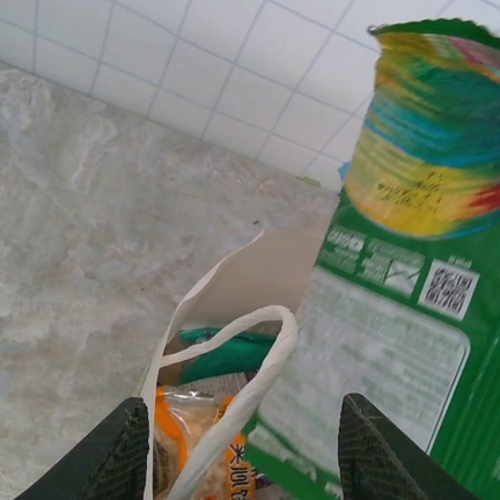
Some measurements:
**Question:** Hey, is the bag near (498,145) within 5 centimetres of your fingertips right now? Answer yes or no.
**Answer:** No

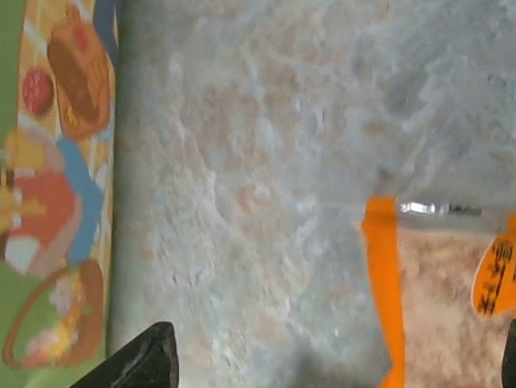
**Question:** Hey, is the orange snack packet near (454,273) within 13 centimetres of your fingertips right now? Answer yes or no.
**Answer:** Yes

